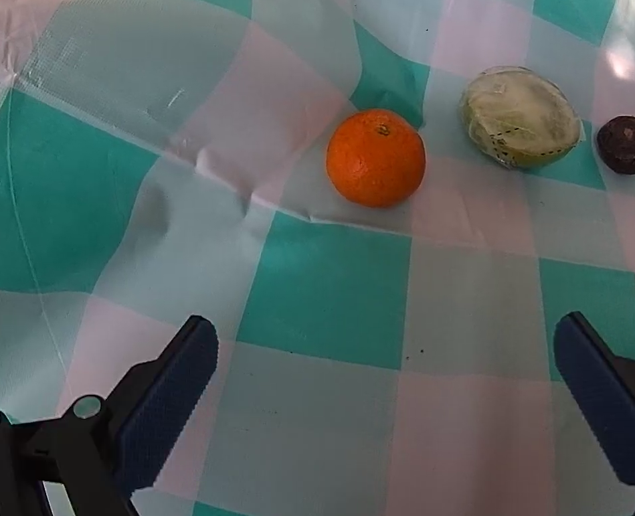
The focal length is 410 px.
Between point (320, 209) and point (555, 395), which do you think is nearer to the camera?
point (555, 395)

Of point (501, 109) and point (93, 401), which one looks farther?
point (501, 109)

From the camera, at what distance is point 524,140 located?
0.165m

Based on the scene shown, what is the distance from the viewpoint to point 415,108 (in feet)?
0.664

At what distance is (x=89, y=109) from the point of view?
0.096 m

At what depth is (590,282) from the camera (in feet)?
0.500

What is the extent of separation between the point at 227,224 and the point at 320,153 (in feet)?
0.156

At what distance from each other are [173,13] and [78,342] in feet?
0.371

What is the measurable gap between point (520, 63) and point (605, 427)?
0.695 ft

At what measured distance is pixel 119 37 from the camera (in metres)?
0.093

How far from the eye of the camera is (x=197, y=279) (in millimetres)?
147

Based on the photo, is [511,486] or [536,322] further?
[536,322]

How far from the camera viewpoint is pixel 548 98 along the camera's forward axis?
173 millimetres

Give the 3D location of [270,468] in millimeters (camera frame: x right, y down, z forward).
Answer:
(-16, 64, 114)

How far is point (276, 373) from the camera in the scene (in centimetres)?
13.2

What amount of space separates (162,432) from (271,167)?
0.352ft

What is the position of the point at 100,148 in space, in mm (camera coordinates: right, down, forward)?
(-64, -29, 105)

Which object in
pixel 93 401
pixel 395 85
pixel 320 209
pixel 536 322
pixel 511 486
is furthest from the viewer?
pixel 395 85

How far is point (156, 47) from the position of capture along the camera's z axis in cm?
10.2

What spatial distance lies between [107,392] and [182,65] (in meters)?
0.107

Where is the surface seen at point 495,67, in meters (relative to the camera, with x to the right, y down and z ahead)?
(0.091, -0.099, 0.184)

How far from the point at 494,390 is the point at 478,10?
204 millimetres

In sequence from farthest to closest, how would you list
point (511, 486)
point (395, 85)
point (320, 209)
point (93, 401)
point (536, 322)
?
point (395, 85) > point (320, 209) > point (536, 322) > point (511, 486) > point (93, 401)
